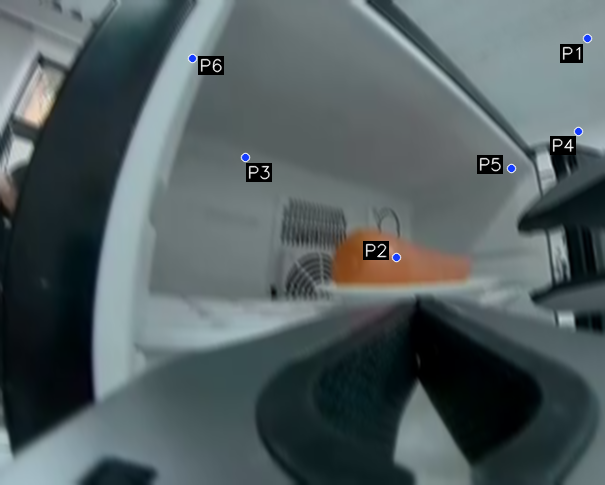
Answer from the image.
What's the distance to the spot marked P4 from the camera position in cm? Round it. Close to 196 centimetres.
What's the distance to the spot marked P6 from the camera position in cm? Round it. The spot marked P6 sits about 7 centimetres away.
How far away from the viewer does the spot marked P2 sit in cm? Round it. The spot marked P2 sits about 15 centimetres away.
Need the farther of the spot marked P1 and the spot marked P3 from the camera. Probably the spot marked P1.
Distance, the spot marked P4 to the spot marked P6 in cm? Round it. The distance is about 378 centimetres.
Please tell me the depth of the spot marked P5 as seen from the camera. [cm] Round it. 25 centimetres.
